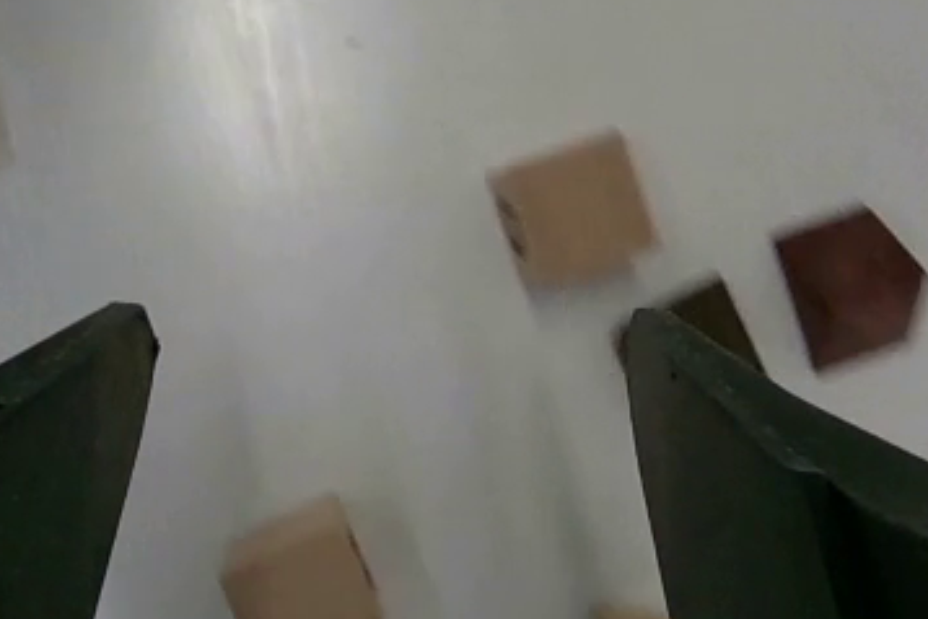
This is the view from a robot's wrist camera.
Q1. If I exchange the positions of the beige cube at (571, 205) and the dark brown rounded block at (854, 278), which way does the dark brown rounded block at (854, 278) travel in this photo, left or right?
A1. left

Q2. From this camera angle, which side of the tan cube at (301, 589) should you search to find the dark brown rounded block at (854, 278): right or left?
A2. right

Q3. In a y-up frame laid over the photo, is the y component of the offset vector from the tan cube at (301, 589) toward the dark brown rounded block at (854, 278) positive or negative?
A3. positive

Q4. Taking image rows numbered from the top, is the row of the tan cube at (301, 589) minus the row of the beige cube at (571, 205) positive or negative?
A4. positive

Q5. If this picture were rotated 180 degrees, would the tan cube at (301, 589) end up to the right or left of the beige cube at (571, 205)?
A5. right

